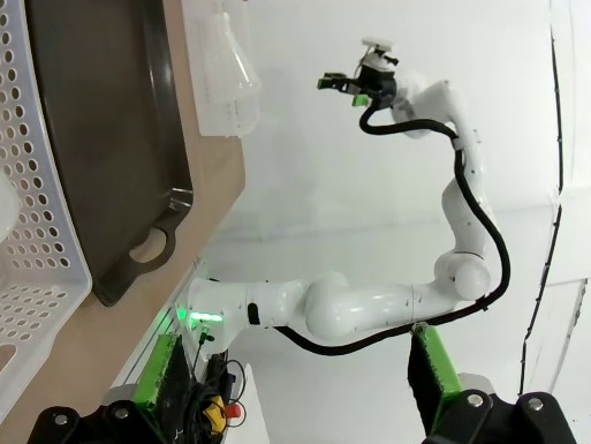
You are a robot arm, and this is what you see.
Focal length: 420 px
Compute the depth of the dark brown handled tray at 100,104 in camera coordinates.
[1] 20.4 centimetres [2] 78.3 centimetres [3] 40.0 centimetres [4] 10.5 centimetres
3
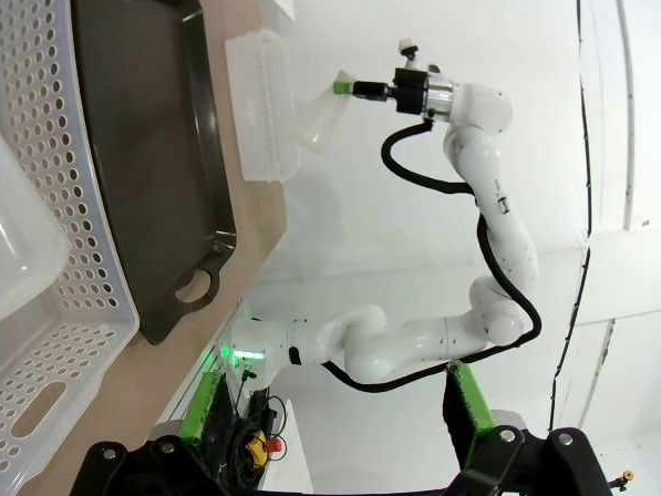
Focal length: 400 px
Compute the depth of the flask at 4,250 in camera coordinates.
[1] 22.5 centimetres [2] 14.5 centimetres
2
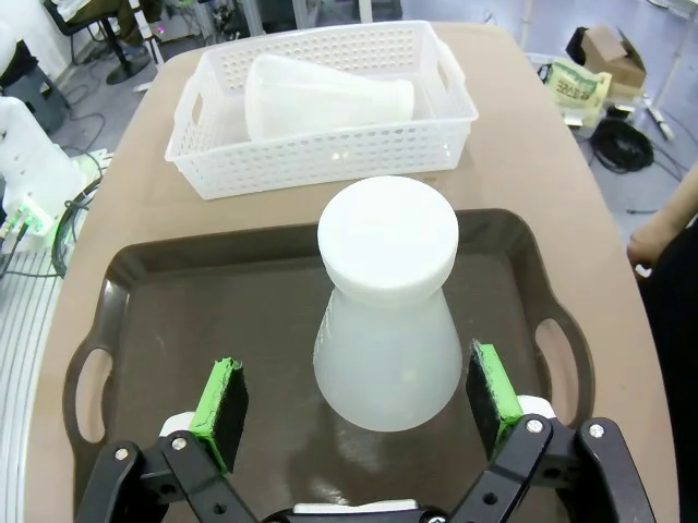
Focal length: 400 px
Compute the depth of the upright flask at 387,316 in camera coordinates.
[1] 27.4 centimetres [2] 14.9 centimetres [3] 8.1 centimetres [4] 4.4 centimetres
2
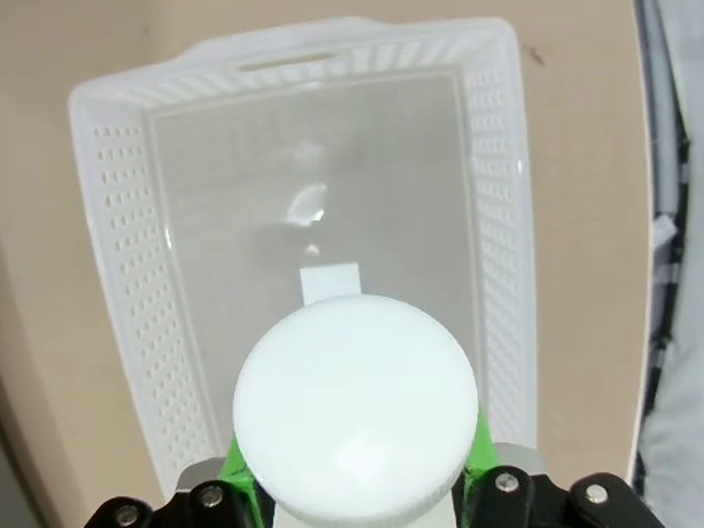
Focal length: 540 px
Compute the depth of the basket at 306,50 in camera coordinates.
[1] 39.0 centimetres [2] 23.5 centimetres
2
